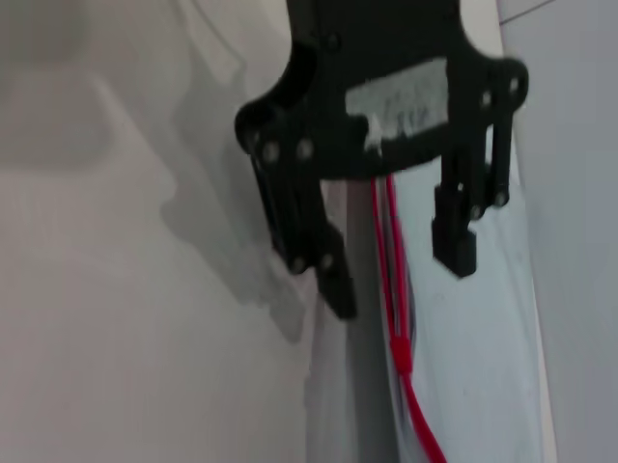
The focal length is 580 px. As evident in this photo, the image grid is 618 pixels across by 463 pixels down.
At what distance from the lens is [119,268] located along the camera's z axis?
0.533 ft
